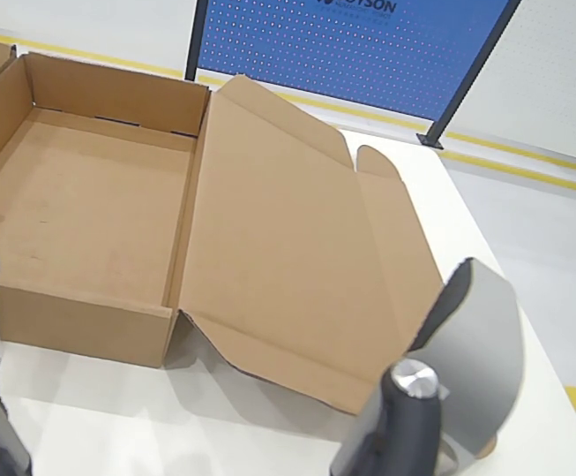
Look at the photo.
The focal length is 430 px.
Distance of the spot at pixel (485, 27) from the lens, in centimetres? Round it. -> 238 cm
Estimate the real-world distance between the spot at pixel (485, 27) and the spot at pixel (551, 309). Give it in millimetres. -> 1427 mm
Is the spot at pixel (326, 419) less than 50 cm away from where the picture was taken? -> yes
